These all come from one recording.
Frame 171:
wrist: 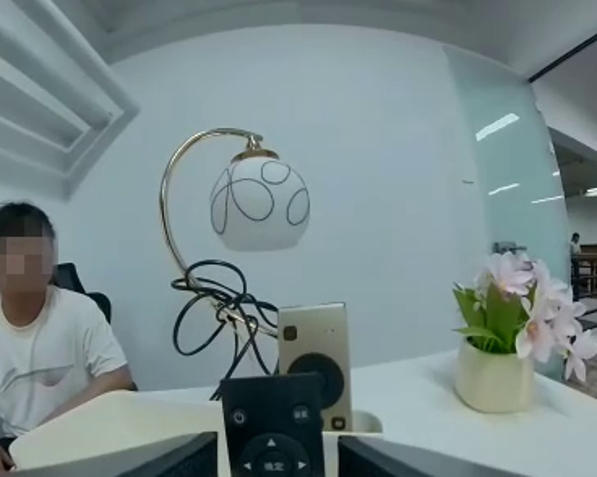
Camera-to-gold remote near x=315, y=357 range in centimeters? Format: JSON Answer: {"value_cm": 12.6}
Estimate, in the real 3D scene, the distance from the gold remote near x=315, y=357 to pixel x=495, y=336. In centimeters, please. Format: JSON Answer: {"value_cm": 26.1}
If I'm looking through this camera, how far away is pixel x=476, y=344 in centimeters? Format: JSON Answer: {"value_cm": 27.4}
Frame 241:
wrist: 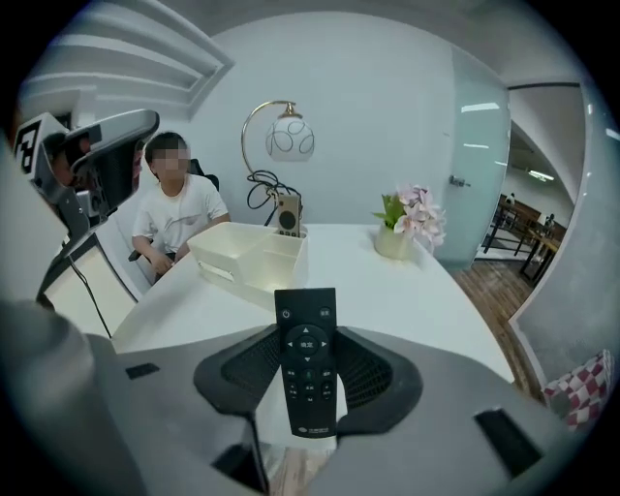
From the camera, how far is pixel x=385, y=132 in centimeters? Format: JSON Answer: {"value_cm": 86.9}
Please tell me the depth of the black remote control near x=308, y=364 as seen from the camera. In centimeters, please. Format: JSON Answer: {"value_cm": 9.5}
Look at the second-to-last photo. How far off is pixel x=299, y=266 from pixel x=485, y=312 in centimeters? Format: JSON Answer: {"value_cm": 94.1}
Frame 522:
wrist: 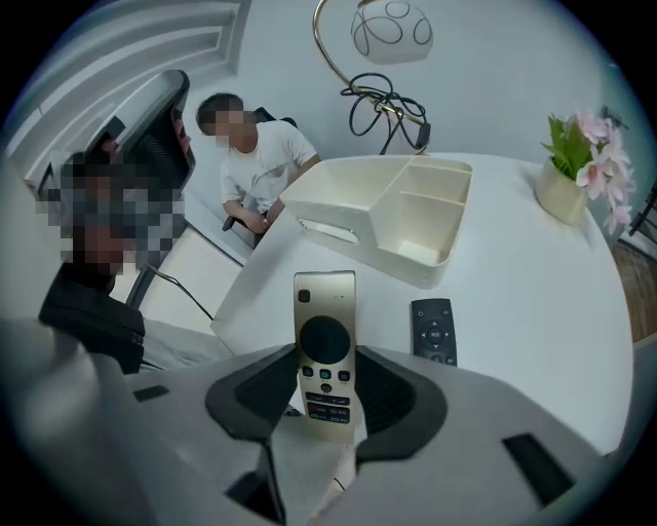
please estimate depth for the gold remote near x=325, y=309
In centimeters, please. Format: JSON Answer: {"value_cm": 10.2}
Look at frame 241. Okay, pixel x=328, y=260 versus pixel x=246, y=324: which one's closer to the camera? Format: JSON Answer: {"value": "pixel x=246, y=324"}
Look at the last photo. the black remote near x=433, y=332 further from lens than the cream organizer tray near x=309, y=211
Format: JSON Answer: {"value": false}
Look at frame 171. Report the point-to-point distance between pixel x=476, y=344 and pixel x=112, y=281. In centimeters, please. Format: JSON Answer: {"value_cm": 149.1}
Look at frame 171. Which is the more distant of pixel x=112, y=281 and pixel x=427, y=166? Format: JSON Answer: {"value": "pixel x=427, y=166"}
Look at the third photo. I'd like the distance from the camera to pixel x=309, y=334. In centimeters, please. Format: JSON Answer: {"value_cm": 10.3}
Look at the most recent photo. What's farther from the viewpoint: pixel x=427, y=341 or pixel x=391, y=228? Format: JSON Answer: {"value": "pixel x=391, y=228"}
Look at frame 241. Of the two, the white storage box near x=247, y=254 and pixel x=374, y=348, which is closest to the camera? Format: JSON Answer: {"value": "pixel x=374, y=348"}
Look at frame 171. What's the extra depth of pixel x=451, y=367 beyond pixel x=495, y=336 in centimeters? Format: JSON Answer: {"value_cm": 12.7}
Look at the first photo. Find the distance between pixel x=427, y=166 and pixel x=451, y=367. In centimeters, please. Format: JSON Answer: {"value_cm": 122.5}
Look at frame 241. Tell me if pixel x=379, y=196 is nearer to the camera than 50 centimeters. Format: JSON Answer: {"value": false}
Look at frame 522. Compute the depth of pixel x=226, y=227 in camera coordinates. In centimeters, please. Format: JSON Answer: {"value_cm": 75.9}
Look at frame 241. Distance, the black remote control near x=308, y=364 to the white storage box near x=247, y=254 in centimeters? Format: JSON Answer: {"value_cm": 18.0}
